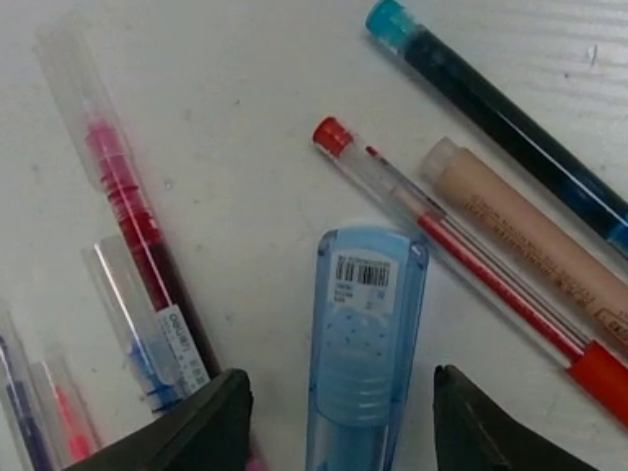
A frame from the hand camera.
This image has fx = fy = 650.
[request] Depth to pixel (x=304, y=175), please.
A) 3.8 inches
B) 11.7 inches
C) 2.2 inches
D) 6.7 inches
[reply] D
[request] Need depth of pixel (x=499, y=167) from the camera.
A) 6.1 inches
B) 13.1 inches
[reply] A
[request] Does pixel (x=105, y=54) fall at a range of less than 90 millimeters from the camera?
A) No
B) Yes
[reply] A
